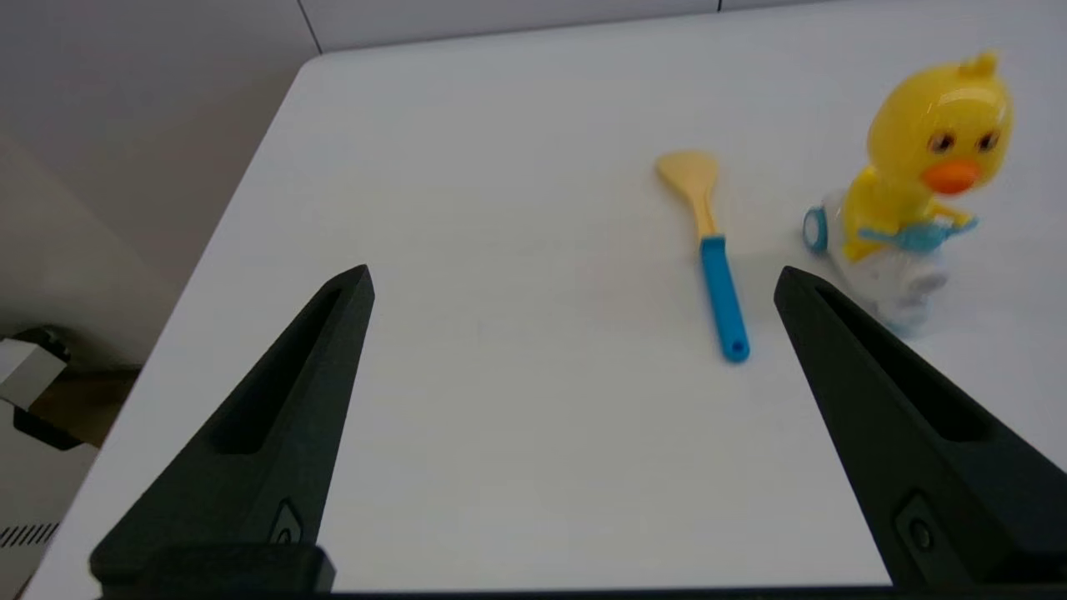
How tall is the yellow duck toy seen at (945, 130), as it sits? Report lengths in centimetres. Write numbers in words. twelve centimetres
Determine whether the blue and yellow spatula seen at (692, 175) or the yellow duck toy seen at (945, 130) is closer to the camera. the yellow duck toy
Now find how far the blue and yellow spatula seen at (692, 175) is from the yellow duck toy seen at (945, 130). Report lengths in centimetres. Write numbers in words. sixteen centimetres
